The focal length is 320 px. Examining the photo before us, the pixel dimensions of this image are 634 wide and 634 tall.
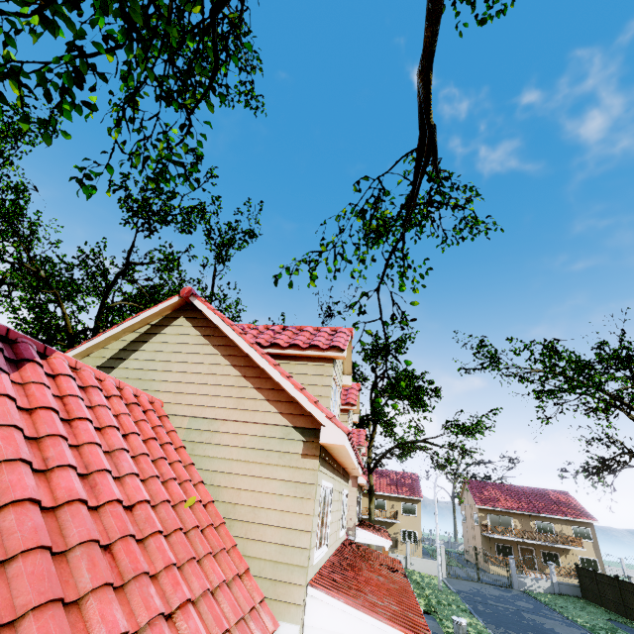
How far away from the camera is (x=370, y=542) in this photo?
58.1 ft

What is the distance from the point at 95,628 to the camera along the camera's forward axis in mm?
2570

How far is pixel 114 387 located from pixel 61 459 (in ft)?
8.06

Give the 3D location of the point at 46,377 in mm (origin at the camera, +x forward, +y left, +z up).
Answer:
(4230, 3616, -813)

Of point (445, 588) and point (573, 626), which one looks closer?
point (573, 626)

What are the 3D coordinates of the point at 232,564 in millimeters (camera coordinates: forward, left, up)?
(4957, 1324, -3865)

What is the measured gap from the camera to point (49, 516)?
2.97 metres

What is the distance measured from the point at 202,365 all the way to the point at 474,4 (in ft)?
52.1

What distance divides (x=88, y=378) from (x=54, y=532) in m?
2.81

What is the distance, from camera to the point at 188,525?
4746mm

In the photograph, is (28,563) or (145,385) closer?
(28,563)

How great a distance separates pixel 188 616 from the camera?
11.4ft

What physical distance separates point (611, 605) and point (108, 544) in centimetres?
3923

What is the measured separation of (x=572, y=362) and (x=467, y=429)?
16822 mm

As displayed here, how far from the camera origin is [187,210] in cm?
1736

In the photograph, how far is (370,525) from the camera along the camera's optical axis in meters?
22.7

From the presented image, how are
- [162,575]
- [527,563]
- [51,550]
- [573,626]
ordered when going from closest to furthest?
[51,550] → [162,575] → [573,626] → [527,563]

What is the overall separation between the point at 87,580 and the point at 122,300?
26.5m

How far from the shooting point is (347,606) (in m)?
5.07

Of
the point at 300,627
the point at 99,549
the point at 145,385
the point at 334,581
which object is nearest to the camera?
the point at 99,549

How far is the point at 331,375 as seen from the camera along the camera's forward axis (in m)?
7.49

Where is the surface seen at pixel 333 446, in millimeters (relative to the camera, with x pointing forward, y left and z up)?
(6320, -326, -2578)

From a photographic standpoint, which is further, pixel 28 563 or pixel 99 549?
pixel 99 549
